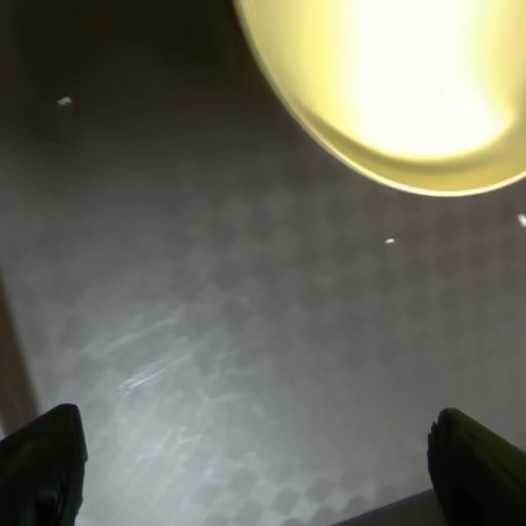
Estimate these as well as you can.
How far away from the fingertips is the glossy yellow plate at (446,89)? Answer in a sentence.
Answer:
It's 0.176 m.
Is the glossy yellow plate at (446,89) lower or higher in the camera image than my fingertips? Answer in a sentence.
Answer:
In the camera image, the glossy yellow plate at (446,89) appears higher than the fingertips.
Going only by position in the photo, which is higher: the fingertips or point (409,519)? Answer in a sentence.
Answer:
The fingertips are higher in the photo.
